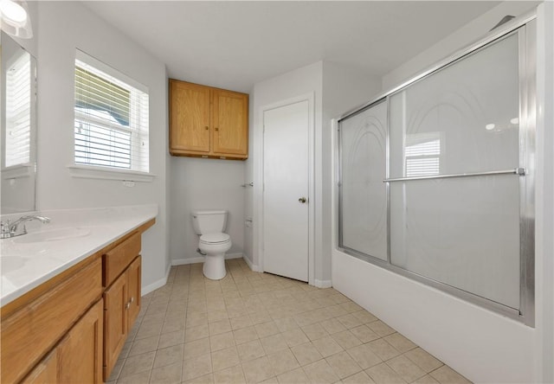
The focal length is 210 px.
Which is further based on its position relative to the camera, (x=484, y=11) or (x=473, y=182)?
(x=484, y=11)

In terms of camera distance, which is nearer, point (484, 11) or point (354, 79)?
point (484, 11)

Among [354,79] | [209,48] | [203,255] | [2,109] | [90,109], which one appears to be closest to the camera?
[2,109]

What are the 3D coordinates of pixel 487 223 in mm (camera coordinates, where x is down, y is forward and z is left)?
(168, 1139, -1122)

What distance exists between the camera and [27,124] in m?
1.27

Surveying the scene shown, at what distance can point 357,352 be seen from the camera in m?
1.35

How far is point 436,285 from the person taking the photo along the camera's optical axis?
133 cm

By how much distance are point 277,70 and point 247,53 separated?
431 millimetres

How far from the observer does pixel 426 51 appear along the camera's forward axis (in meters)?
2.11

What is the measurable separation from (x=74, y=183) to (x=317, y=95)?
7.37 feet

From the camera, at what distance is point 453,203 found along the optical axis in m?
1.30

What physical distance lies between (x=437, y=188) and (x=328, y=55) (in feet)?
5.43

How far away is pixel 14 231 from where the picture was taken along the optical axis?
1048 mm

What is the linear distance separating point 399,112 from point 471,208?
2.77 feet

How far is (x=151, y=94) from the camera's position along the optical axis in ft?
6.93

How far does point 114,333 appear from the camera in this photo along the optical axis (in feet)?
3.57

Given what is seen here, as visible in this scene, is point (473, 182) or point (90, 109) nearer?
point (473, 182)

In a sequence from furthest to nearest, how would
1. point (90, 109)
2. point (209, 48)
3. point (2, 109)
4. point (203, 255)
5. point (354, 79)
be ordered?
point (203, 255) → point (354, 79) → point (209, 48) → point (90, 109) → point (2, 109)

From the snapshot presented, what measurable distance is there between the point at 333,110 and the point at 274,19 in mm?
999

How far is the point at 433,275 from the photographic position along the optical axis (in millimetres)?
1381

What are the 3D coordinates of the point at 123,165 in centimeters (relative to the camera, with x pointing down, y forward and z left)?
(-23, 190, 136)

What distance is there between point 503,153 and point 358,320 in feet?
4.74

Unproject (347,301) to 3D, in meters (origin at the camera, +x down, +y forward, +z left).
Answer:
(1.02, 1.99, -0.66)
